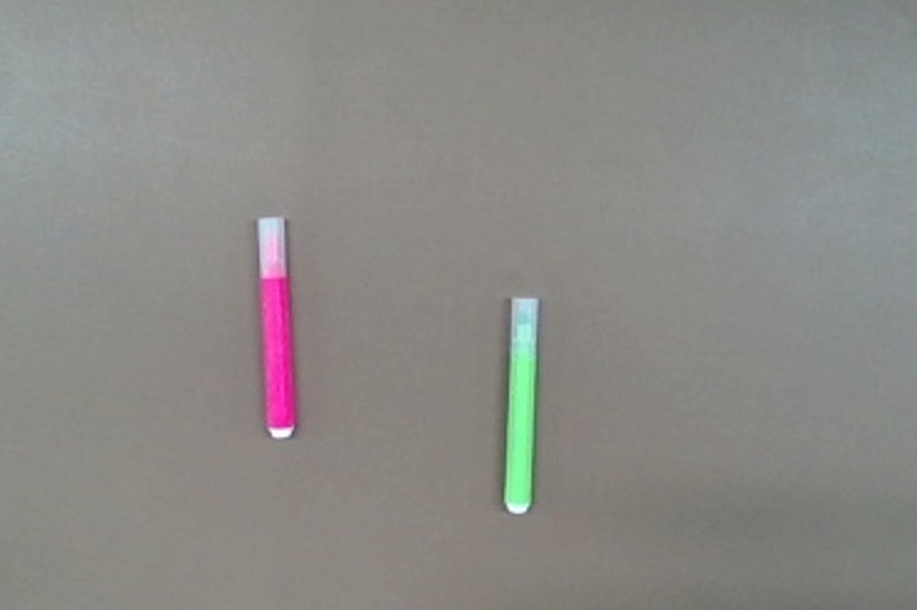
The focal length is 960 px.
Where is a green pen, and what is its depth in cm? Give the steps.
Position in the image: (525, 309)
Edge pixels: (517, 512), (526, 298)
Apparent span = √((526 - 517)² + (512 - 298)²) = 214 px
Actual span ≈ 13.2 cm
Distance from the camera = focal length × actual span / apparent span = 960 × 13.2 / 214 = 59.2 cm
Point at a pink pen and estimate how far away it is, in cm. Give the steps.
Position in the image: (273, 228)
Edge pixels: (271, 218), (282, 437)
Apparent span = √((282 - 271)² + (437 - 218)²) = 219 px
Actual span ≈ 13.3 cm
Distance from the camera = focal length × actual span / apparent span = 960 × 13.3 / 219 = 58.3 cm
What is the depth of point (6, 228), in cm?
57.9
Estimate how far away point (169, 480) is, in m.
0.60
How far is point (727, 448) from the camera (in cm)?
59.1
